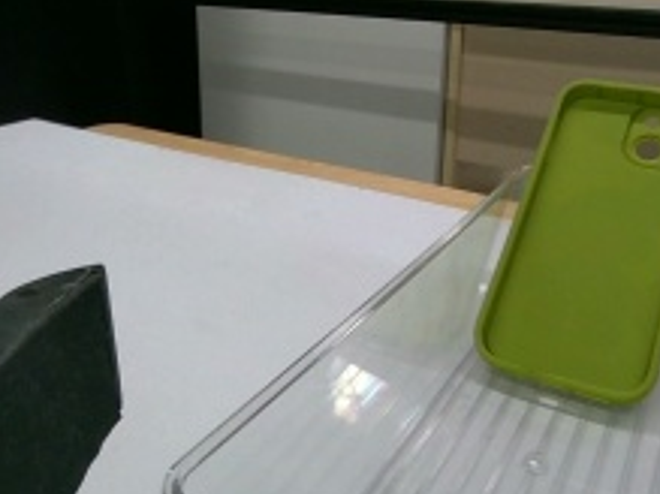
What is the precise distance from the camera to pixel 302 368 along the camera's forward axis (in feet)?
0.547

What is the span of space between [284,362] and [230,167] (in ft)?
0.989

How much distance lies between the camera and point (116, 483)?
0.228 meters

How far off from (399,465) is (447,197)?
1.137 feet

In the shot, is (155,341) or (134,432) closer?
(134,432)

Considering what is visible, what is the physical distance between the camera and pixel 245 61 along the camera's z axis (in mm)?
1804

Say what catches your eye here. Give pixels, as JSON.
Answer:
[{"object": "clear tray", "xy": [333, 489]}]

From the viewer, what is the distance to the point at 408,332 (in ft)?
0.741

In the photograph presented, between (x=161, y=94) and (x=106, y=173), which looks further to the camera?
(x=161, y=94)

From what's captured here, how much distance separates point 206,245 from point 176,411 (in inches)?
6.51

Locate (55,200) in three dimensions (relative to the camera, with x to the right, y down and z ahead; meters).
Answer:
(-0.199, -0.034, 0.486)

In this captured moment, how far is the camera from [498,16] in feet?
3.619

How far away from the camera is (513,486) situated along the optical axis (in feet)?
0.731

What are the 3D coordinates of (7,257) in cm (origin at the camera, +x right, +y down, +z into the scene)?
(-19.0, 0.6, 39.6)

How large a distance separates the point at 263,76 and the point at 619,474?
1.679 metres

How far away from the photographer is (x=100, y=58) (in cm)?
160.8

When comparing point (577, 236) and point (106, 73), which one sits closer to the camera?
point (577, 236)

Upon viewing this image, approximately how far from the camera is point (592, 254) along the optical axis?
28.4cm
